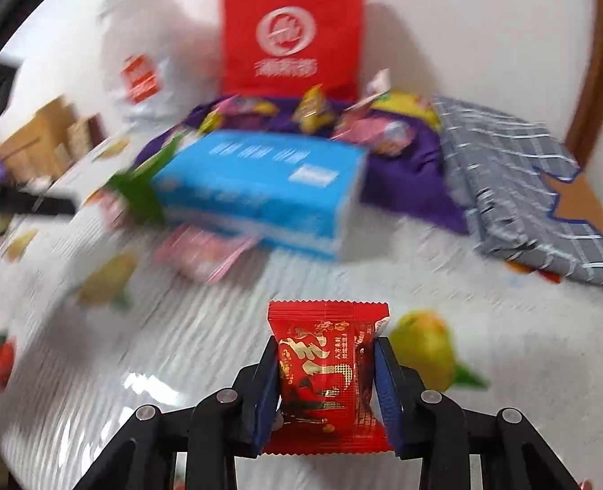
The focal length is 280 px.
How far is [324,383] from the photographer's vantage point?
0.090 metres

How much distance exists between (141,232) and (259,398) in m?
0.218

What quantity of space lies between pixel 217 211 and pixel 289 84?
1.010 ft

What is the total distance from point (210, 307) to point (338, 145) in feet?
0.501

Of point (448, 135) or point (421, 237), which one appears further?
point (448, 135)

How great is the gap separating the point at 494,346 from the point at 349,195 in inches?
5.61

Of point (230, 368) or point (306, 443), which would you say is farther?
point (230, 368)

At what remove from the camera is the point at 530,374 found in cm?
12.3

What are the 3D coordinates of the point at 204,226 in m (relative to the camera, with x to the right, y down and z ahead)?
(-0.080, -0.016, 0.217)

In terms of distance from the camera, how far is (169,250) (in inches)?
7.17

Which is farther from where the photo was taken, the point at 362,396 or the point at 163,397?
the point at 163,397

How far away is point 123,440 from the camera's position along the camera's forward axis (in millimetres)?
49

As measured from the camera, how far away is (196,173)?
0.188 metres

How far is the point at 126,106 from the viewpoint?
42.5cm

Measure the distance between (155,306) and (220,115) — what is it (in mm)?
218

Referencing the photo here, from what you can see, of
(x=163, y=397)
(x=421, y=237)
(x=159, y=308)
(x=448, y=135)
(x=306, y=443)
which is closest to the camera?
(x=306, y=443)

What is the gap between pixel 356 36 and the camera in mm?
309

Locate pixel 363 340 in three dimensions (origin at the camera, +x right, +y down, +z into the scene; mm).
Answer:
(24, 37, 101)

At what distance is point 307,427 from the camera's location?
0.282 feet

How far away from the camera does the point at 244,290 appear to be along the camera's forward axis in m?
0.183

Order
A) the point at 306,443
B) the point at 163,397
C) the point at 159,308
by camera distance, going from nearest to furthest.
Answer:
the point at 306,443 → the point at 163,397 → the point at 159,308

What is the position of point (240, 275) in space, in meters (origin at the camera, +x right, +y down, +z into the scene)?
(-0.044, 0.021, 0.192)

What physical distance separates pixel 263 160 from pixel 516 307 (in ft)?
0.735
